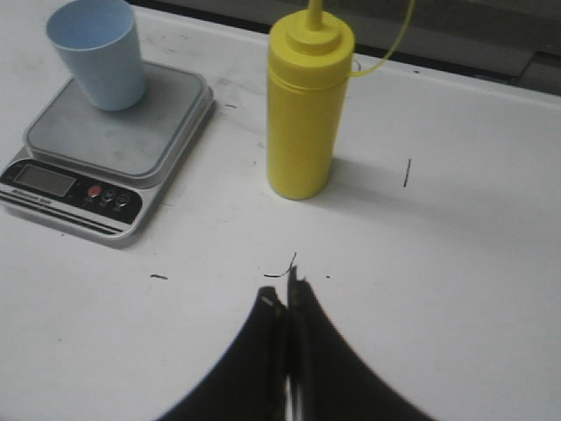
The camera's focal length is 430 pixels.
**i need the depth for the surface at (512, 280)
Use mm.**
385 millimeters

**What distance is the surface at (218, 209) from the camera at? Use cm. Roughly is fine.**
42 centimeters

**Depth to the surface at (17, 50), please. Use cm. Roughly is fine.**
54 centimeters

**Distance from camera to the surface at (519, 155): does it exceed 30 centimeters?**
Yes

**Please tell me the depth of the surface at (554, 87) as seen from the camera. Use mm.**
514 millimeters

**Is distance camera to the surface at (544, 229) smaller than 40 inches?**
Yes

